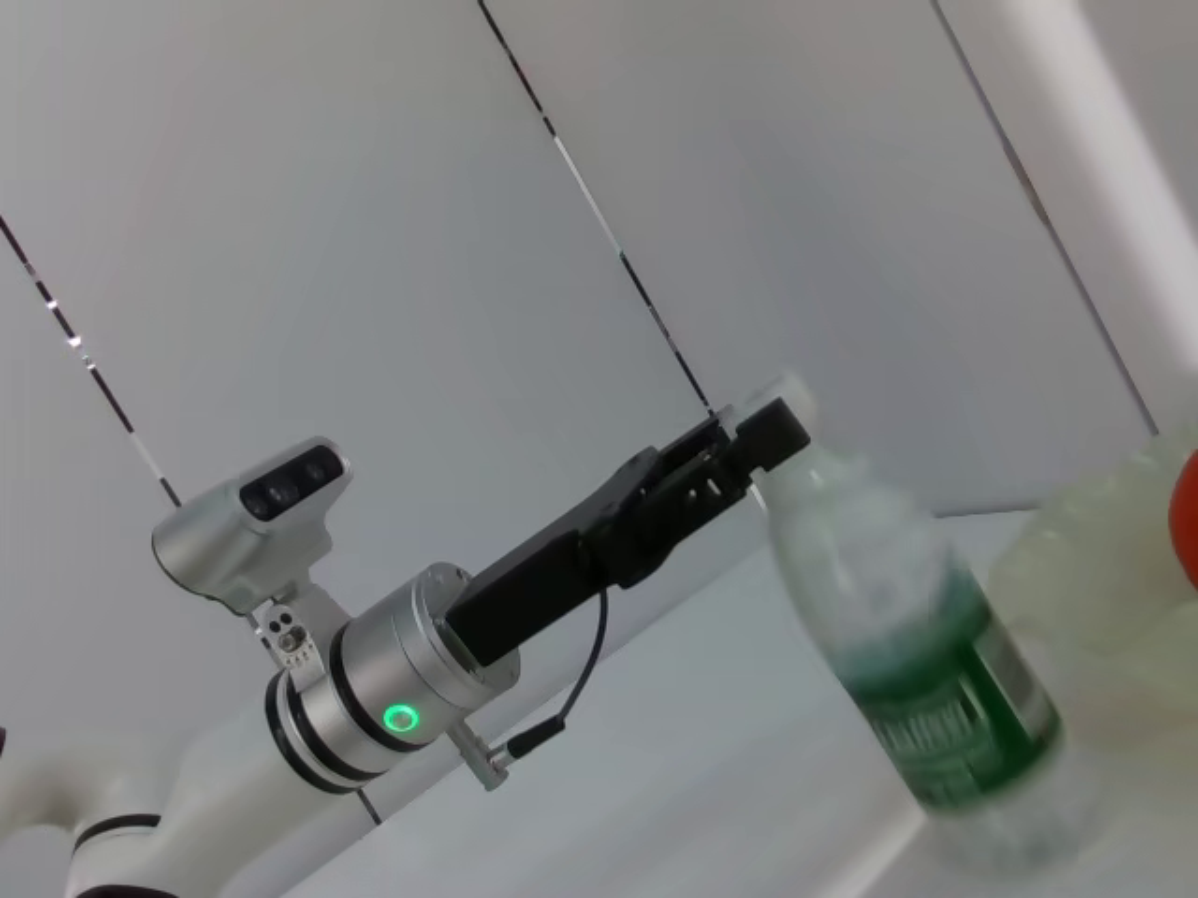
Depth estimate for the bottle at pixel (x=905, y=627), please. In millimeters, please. 379 mm
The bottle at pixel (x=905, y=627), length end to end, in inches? 6.3 in
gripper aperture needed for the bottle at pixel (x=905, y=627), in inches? 2.3 in
